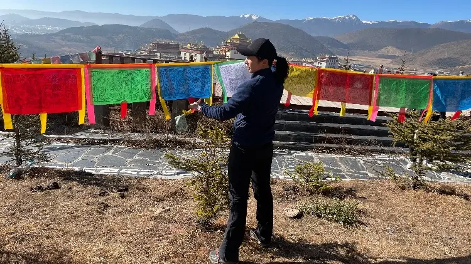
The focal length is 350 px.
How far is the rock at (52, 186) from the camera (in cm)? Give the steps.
Endpoints: (45, 188), (60, 186)
Actual size ≈ 25.1 cm
Size in the image = √((60 - 45)² + (188 - 186)²) = 15 px
Depth = focal length · actual size / size in the image = 350 · 25.1 / 15 = 585.7 cm
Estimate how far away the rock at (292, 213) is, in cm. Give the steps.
Endpoints: (284, 213), (303, 214)
Actual size ≈ 28.4 cm
Size in the image = √((303 - 284)² + (214 - 213)²) = 19 px
Depth = focal length · actual size / size in the image = 350 · 28.4 / 19 = 523.2 cm
